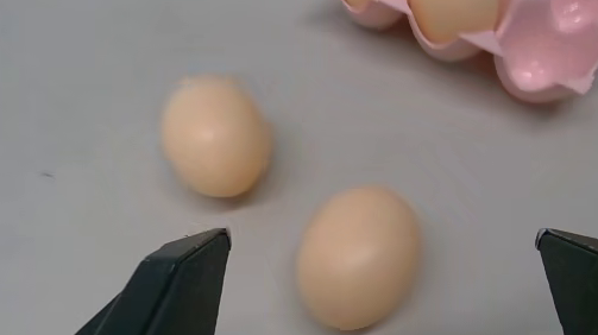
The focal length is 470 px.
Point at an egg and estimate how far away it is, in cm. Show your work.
Location: (359, 256)
Endpoints: (359, 188), (359, 328)
Apparent span = 328 - 188 = 140 px
Actual span ~ 4.3 cm
Distance = focal length * actual span / apparent span = 470 * 4.3 / 140 = 14.4 cm
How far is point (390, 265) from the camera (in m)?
0.14
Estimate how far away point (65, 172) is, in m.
0.18
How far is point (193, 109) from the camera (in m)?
0.16
